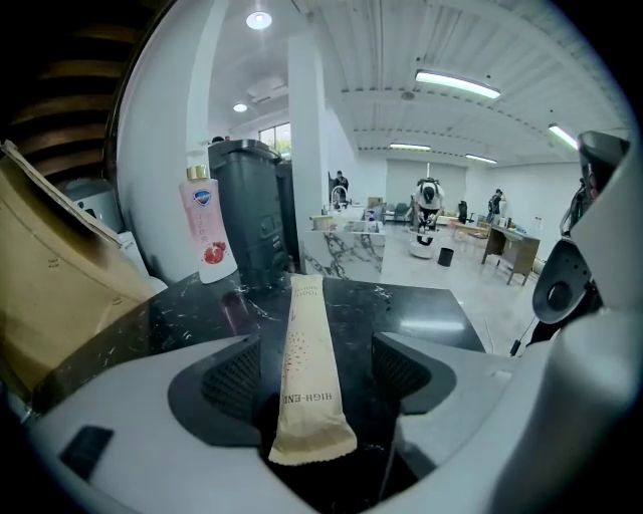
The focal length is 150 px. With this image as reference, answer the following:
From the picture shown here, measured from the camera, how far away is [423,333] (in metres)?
0.14

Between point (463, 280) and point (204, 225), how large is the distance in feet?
9.26

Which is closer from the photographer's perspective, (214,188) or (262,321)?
(262,321)

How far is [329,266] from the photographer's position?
2.974 feet

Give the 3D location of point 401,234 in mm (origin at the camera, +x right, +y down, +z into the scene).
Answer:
(2353, -725, 4219)

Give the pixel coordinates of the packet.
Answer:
[307, 371]

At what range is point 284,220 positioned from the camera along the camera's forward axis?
1.32 metres

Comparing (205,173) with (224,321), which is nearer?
(224,321)

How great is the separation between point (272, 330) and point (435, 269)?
2.76m

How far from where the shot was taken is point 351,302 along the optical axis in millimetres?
199

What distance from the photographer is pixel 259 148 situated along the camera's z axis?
0.72 m

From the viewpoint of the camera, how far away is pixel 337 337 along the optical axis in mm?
148

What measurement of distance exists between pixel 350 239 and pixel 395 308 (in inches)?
25.28

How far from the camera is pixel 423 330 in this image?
0.14 metres

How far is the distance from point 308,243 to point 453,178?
719.7 centimetres

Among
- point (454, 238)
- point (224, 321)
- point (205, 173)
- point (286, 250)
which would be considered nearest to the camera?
point (224, 321)

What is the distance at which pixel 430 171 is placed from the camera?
4786mm

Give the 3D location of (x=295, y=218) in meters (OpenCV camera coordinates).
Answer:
(-0.239, -0.363, 1.328)
